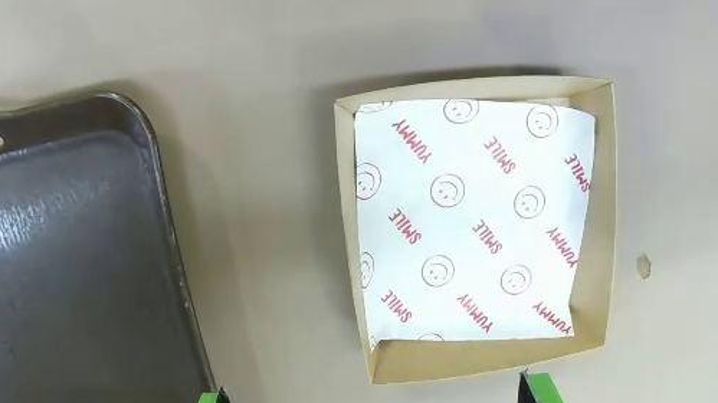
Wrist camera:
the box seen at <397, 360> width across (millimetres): 137
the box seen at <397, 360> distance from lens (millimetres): 271
